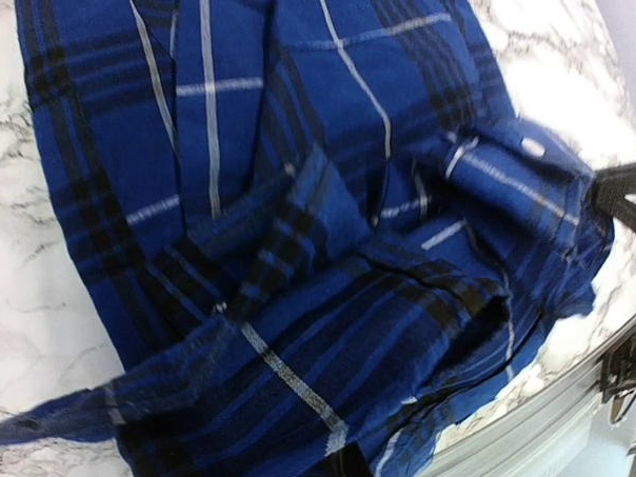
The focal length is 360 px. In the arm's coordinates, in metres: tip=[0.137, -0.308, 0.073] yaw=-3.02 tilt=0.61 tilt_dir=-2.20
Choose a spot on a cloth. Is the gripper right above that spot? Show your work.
Cloth: pixel (326, 246)
Spot straight below the gripper: (262, 380)
Gap right in the picture ≈ 0.013 m
Gap up in the picture ≈ 0.058 m
Picture right, in the arm's axes = (cos(yaw), sin(yaw)) = (cos(-3.02), sin(-3.02)) = (-0.993, -0.121)
Picture up, in the arm's axes = (-sin(yaw), cos(yaw)) = (0.121, -0.993)
Move = gap right * picture right + gap up * picture up = 0.013 * (-0.993, -0.121) + 0.058 * (0.121, -0.993) = (-0.006, -0.059) m
Target = tip + move = (0.137, -0.308) + (-0.006, -0.059) = (0.131, -0.367) m
Length of the move = sqrt((-0.006)^2 + (-0.059)^2) = 0.059 m
Lined up (within 0.02 m)? 0.059 >= 0.02, so no
